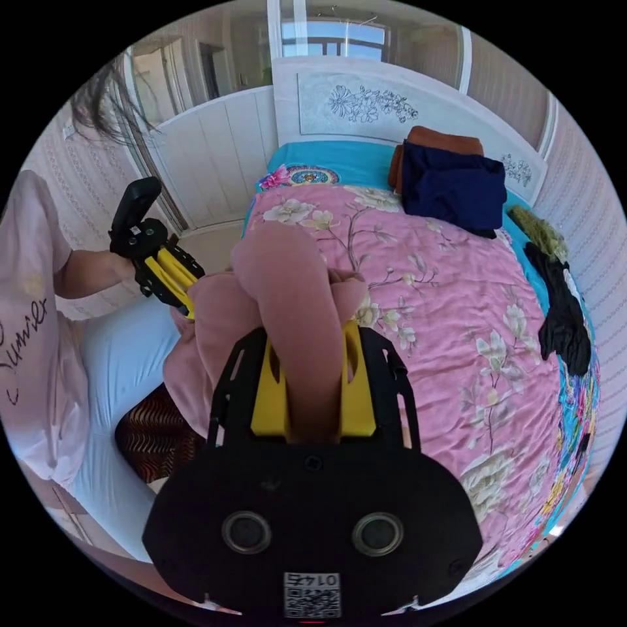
(1) Need to know the nearer one: the point at (160, 334) or the point at (360, 401). Format: JSON
Solution: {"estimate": "point at (360, 401)"}
(2) Depth of the point at (476, 299) from the viewer (centimeters)? Format: JSON
Solution: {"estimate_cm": 26.8}
(3) Camera-to-point at (388, 382) range (centimeters)? Format: JSON
Solution: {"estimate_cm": 7.4}
(4) camera to the point at (428, 360) distance pls
Use centimeters. Format: JSON
Solution: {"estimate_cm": 23.7}
